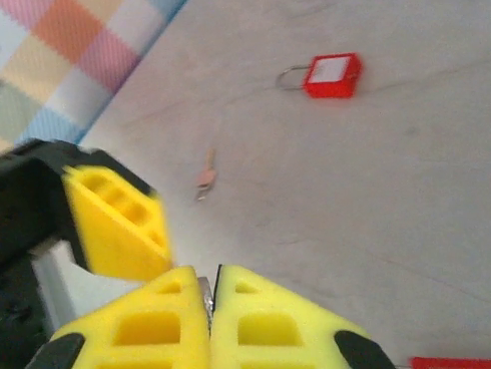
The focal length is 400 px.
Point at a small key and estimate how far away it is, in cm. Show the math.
Position in the image: (207, 175)
Edges: (197, 200), (214, 159)
Span in the image = √((214 - 197)² + (200 - 159)²) = 44 px
True span ≈ 4.9 cm
Distance from the camera = focal length · true span / span in the image = 400 · 4.9 / 44 = 44.5 cm
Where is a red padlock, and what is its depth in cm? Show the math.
Position in the image: (332, 75)
Edges: (319, 56), (319, 97)
Span in the image = 97 - 56 = 41 px
True span ≈ 4.0 cm
Distance from the camera = focal length · true span / span in the image = 400 · 4.0 / 41 = 39.0 cm
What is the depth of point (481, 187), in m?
0.256
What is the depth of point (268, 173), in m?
0.378
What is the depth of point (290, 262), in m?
0.317
